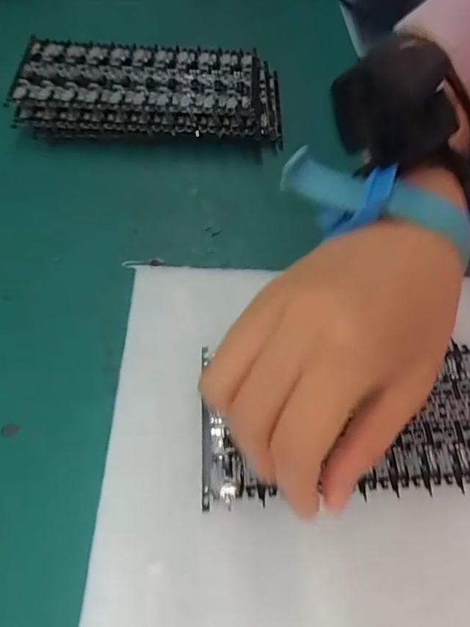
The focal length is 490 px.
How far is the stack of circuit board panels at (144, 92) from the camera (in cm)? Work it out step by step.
Edges: (10, 87), (280, 103)
Actual size ≈ 19.1 cm
Size in pixels = √((280 - 10)² + (103 - 87)²) = 270 px
Depth = focal length · actual size / size in pixels = 490 · 19.1 / 270 = 34.7 cm
